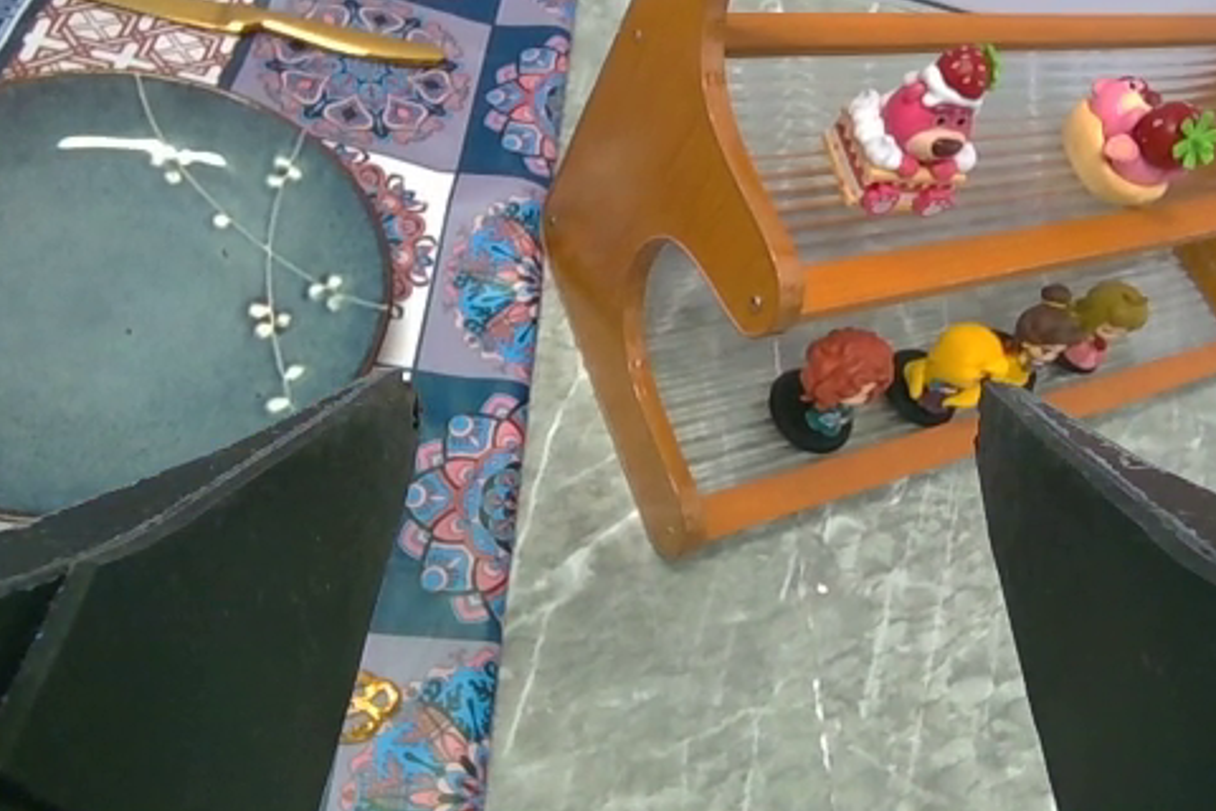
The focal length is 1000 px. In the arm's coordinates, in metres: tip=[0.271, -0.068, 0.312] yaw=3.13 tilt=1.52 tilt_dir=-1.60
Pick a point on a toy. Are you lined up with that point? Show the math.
Toy: at (847, 371)
Where the gripper would land, going straight down: (403, 755)
Error right in the picture ≈ 0.158 m
Error up in the picture ≈ 0.167 m
Picture right, in the arm's axes = (cos(yaw), sin(yaw)) = (cos(3.13), sin(3.13)) = (-1.000, 0.012)
Picture up, in the arm's axes = (-sin(yaw), cos(yaw)) = (-0.012, -1.000)
Move = error right * picture right + error up * picture up = 0.158 * (-1.000, 0.012) + 0.167 * (-0.012, -1.000) = (-0.160, -0.165) m
Goal = tip + move = (0.271, -0.068) + (-0.160, -0.165) = (0.111, -0.233) m
Distance to move = sqrt((-0.160)^2 + (-0.165)^2) = 0.230 m
Lined up (within 0.02 m)? 0.230 >= 0.02, so no
